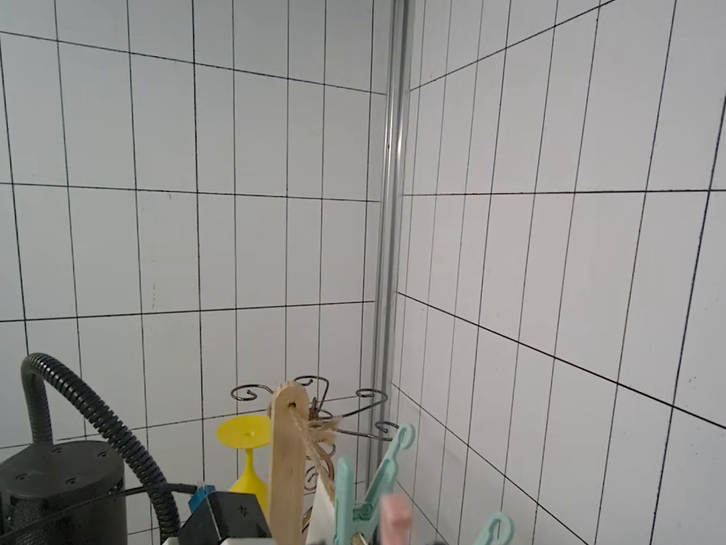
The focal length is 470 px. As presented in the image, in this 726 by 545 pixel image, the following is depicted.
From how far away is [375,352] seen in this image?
0.87m

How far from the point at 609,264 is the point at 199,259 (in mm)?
563

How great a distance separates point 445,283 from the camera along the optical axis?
2.272 feet

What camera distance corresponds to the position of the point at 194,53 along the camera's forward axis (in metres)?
0.69

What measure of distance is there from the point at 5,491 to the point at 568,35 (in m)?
0.56

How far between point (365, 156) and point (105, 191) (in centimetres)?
39.9

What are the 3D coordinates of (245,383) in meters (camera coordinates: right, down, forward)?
(-0.195, 0.174, 0.777)

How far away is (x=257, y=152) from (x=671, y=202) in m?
0.57

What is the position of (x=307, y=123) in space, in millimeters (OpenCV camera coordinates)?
(-89, -220, 771)

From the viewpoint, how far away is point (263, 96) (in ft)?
2.42

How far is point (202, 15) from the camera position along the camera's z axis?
27.24 inches

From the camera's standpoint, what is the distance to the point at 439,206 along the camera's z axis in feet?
2.33

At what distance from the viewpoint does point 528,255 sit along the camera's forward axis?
528mm

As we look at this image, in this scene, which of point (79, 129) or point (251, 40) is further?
point (251, 40)

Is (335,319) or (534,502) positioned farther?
(335,319)

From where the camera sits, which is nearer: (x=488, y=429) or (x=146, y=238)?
(x=488, y=429)

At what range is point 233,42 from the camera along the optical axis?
71.3 cm
